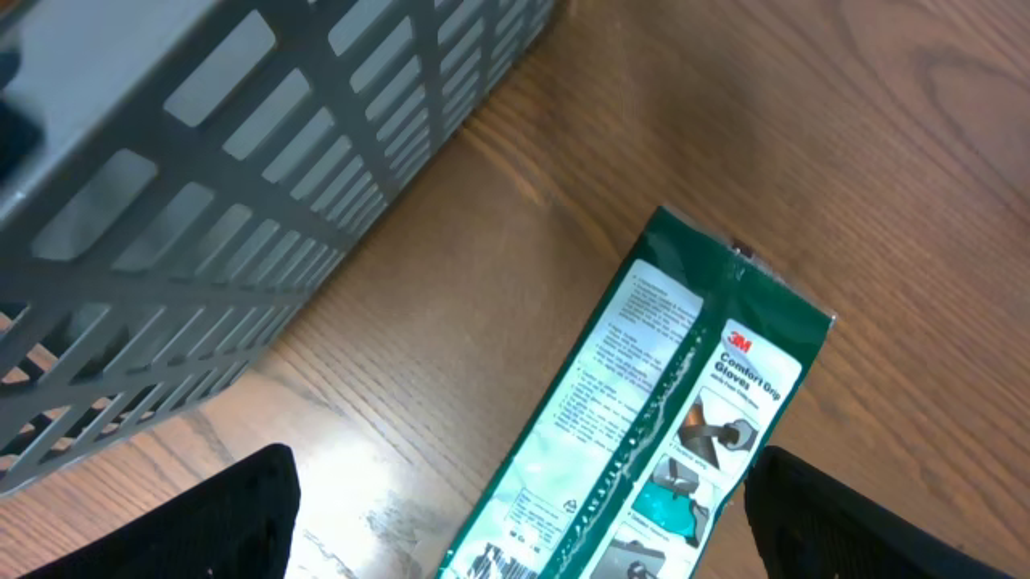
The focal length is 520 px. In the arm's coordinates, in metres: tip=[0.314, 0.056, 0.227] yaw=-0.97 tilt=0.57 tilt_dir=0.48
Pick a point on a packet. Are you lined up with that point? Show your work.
Packet: at (684, 369)
Where the gripper would land: (486, 385)
Gap right in the picture ≈ 0.123 m
Gap up in the picture ≈ 0.011 m
Picture right, in the arm's axes = (cos(yaw), sin(yaw)) = (cos(-0.97), sin(-0.97)) = (0.565, -0.825)
Picture up, in the arm's axes = (-sin(yaw), cos(yaw)) = (0.825, 0.565)
Move = gap right × picture right + gap up × picture up = 0.123 × (0.565, -0.825) + 0.011 × (0.825, 0.565) = (0.079, -0.095) m
Goal = tip + move = (0.314, 0.056) + (0.079, -0.095) = (0.393, -0.039) m
Length of the move = √(0.079² + (-0.095)²) = 0.124 m
Lined up (within 0.02 m)? 0.124 ≥ 0.02, so no
